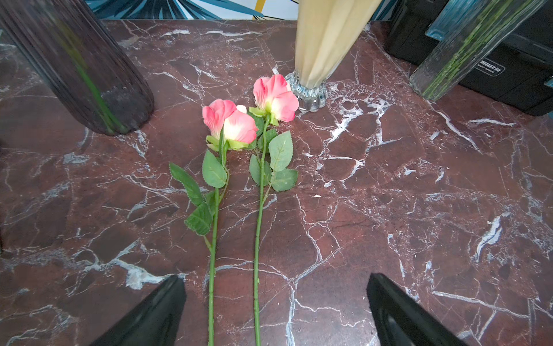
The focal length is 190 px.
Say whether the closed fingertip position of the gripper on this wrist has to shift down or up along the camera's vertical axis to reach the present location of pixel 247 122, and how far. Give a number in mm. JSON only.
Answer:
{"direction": "up", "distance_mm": 117}

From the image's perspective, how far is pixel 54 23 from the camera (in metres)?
0.178

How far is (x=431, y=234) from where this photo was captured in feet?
0.997

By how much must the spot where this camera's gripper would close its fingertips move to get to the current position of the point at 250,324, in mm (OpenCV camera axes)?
(-30, 116, 131)

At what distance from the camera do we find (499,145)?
1.326 feet

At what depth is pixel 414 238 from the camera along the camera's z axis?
297 millimetres

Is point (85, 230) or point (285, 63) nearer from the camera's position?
point (85, 230)

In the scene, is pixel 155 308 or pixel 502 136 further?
pixel 502 136

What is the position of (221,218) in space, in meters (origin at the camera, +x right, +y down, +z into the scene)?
(-0.075, 0.060, 0.268)

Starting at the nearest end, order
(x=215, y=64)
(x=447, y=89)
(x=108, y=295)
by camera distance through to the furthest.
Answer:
(x=108, y=295), (x=215, y=64), (x=447, y=89)

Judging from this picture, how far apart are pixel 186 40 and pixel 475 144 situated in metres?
0.622

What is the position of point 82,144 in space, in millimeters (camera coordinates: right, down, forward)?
(-278, -36, 278)

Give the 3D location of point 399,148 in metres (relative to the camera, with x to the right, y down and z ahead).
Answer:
(0.230, -0.041, 0.362)

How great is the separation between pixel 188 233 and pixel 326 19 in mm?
300

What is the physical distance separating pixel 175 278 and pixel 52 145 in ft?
1.095

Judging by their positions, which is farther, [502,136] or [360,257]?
[502,136]

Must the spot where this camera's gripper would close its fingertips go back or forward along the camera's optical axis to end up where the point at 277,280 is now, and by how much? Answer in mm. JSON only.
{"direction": "forward", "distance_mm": 153}

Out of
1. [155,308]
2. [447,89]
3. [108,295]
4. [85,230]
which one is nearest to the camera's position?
[155,308]

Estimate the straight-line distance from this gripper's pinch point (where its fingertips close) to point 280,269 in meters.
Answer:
0.172

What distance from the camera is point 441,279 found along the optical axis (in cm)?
27.9

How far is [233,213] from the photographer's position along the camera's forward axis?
0.893 feet

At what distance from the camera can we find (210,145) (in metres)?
0.290

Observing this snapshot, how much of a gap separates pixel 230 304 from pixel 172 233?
110 mm

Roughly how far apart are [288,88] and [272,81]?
32 millimetres

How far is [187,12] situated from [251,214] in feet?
1.480

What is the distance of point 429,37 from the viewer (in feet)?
1.331

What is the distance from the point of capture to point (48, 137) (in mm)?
275
